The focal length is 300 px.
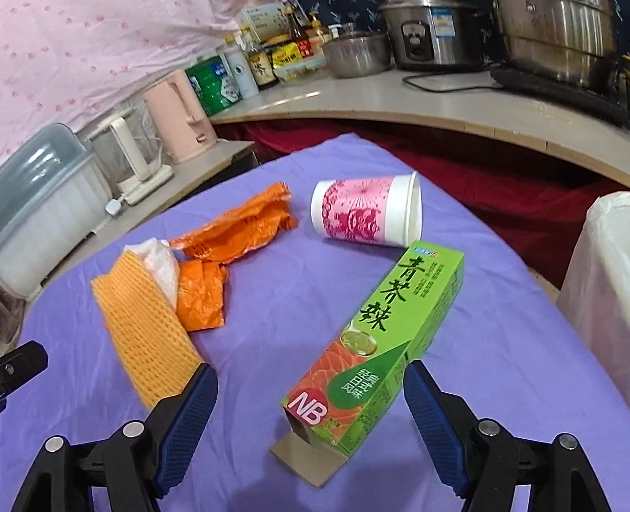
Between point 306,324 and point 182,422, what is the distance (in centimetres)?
14.7

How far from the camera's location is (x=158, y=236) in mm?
384

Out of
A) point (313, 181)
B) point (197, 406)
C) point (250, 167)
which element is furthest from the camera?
point (250, 167)

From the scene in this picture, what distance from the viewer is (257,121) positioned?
2.342 ft

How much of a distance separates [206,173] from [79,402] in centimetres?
52.3

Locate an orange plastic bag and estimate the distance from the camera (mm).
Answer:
(236,236), 285 mm

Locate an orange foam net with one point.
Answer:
(144,324)

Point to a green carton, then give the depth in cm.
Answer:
(388, 324), 16.7 cm

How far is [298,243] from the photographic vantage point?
0.287m

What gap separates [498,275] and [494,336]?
0.186 ft

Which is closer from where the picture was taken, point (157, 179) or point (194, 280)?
point (194, 280)

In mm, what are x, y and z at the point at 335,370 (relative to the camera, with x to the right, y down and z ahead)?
(11, 61, 153)

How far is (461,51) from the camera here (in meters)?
0.532

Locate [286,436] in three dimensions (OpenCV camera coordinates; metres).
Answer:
(-0.017, 0.104, 0.153)

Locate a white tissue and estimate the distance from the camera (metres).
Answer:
(163, 260), 0.241 metres

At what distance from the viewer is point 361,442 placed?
0.142 metres

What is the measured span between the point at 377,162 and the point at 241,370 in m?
0.294

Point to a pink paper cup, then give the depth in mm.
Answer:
[366, 210], 225 mm

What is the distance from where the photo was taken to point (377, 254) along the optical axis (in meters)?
0.250

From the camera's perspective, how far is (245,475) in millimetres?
140

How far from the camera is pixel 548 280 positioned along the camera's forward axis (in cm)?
43.5

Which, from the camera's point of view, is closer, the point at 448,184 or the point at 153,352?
the point at 153,352
